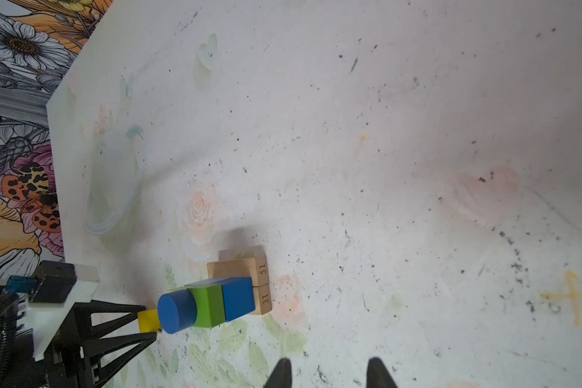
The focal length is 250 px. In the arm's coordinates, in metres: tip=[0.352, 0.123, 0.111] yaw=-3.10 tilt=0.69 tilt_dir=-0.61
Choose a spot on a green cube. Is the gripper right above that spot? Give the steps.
Green cube: pixel (206, 294)
Where the gripper would land: (403, 296)
Error right in the image ≈ -0.137 m
Error up in the image ≈ -0.005 m
Image right, in the arm's axes = (cos(yaw), sin(yaw)) = (cos(-3.10), sin(-3.10)) = (-0.999, -0.042)
Image up, in the arm's axes = (-sin(yaw), cos(yaw)) = (0.042, -0.999)
Move = error right × image right + error up × image up = -0.137 × (-0.999, -0.042) + (-0.005) × (0.042, -0.999) = (0.137, 0.011) m
New position = tip + move = (0.352, 0.123) + (0.137, 0.011) = (0.489, 0.134) m
Length of the move = √(0.137² + 0.011²) = 0.137 m
Lined up (within 0.02 m)? 0.137 ≥ 0.02, so no
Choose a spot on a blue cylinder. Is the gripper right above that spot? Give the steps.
Blue cylinder: pixel (176, 303)
Where the gripper would land: (403, 296)
Error right in the image ≈ -0.153 m
Error up in the image ≈ -0.011 m
Image right, in the arm's axes = (cos(yaw), sin(yaw)) = (cos(-3.10), sin(-3.10)) = (-0.999, -0.042)
Image up, in the arm's axes = (-sin(yaw), cos(yaw)) = (0.042, -0.999)
Move = error right × image right + error up × image up = -0.153 × (-0.999, -0.042) + (-0.011) × (0.042, -0.999) = (0.152, 0.017) m
New position = tip + move = (0.352, 0.123) + (0.152, 0.017) = (0.504, 0.140) m
Length of the move = √(0.152² + 0.017²) = 0.153 m
Lined up (within 0.02 m)? 0.153 ≥ 0.02, so no
